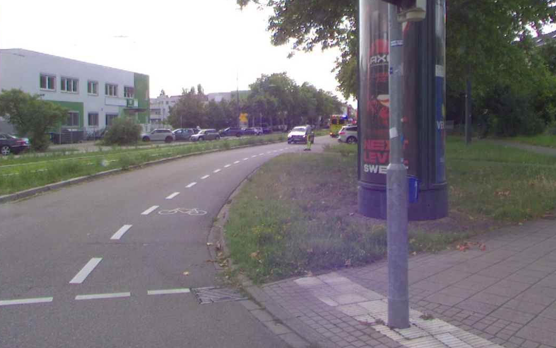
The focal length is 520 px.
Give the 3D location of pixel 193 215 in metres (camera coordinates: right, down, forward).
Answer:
(-1.49, 0.69, 9.24)

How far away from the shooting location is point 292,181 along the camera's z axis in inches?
519

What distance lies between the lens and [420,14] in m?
3.82

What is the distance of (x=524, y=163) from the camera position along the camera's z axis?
19536 mm

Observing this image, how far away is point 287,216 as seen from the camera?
8317 millimetres

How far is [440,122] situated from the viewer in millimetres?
8567

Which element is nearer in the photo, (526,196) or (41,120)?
(526,196)

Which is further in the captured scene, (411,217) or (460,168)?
(460,168)

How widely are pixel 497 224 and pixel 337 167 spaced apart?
751 cm

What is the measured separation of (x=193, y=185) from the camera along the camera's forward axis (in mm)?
13608

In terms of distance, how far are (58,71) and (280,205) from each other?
5440 cm

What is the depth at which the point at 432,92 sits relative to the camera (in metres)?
8.30

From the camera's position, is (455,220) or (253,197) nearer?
(455,220)

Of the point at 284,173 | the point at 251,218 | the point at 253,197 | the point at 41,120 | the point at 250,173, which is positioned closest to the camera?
the point at 251,218

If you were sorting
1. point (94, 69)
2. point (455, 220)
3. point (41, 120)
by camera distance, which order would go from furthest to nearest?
point (94, 69) → point (41, 120) → point (455, 220)

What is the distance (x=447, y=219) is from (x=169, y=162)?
14325 millimetres

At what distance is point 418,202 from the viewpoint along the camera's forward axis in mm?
4105

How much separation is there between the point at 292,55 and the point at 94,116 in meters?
46.4

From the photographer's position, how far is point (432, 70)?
8.34 meters

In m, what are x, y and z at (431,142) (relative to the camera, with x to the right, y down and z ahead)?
(2.42, -0.48, 8.23)

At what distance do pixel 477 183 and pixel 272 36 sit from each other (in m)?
10.8

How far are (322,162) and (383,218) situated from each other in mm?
10091

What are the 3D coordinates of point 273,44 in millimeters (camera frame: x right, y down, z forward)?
(-207, -5896, 24220)
